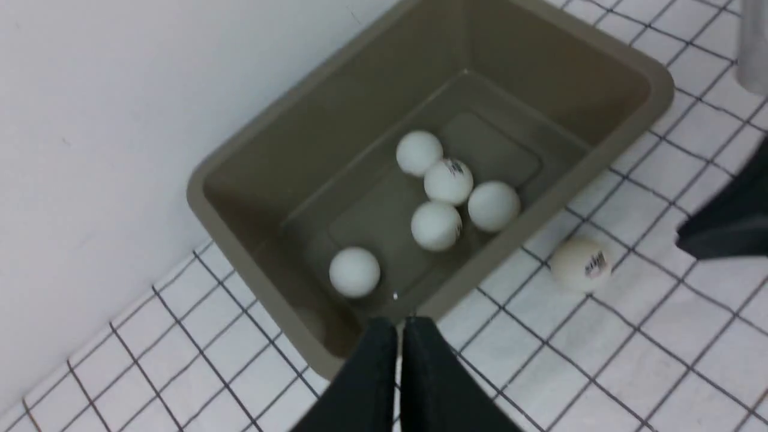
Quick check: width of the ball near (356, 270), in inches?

1.5 inches

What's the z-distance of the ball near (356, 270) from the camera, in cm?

40.9 centimeters

